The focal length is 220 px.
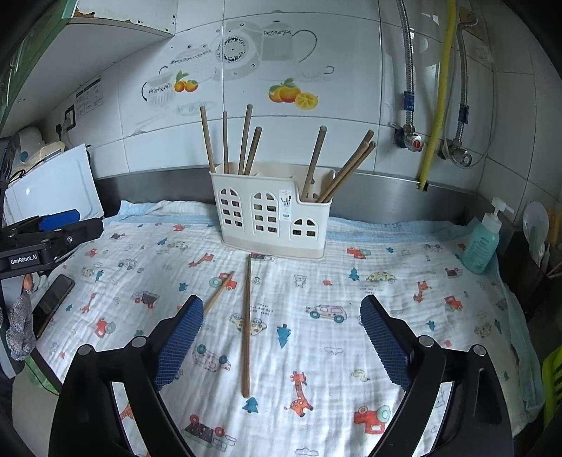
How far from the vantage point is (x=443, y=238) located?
40.7 cm

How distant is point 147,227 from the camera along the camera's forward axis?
0.454 m

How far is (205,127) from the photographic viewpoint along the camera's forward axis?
28.7 cm

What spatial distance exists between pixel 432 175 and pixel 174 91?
63.4 centimetres

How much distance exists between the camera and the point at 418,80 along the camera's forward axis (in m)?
0.289

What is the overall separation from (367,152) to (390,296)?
0.209 meters

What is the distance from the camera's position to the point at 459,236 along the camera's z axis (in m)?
0.395

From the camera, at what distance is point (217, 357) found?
0.219m

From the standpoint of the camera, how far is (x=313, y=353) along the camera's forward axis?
0.225m

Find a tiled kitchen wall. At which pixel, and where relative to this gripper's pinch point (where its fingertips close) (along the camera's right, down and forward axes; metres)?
(287, 143), offset (0.013, -0.238, 0.297)

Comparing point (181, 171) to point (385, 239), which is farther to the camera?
point (181, 171)

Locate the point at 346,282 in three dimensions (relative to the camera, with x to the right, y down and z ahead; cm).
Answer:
(10.2, 6.7, 31.7)

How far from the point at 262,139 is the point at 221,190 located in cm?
17.3

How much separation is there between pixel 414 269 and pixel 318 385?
0.263m

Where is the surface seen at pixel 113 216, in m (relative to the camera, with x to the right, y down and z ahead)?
(-0.497, -0.068, 0.502)

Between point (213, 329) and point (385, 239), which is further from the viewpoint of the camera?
point (385, 239)

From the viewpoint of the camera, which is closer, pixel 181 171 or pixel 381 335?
pixel 381 335

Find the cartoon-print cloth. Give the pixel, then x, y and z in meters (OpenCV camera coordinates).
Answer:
(316,281), at (0.055, 0.065, 0.322)

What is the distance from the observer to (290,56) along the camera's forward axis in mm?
314
